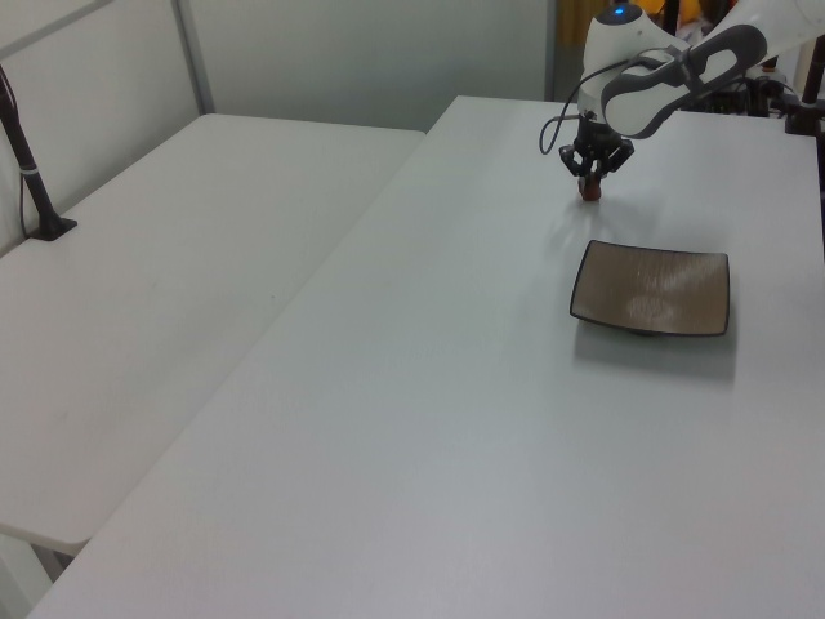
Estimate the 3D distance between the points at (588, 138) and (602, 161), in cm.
7.6
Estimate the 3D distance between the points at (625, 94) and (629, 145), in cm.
27.3
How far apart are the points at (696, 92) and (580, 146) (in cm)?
31.7
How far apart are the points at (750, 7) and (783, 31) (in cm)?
5.2
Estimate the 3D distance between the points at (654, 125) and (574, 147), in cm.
25.1
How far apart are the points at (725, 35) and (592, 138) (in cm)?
34.7
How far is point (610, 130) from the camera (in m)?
1.33
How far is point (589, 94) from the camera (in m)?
1.28
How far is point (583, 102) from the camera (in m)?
1.31
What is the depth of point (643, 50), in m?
1.20
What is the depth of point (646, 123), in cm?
115.2
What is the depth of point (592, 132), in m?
1.34
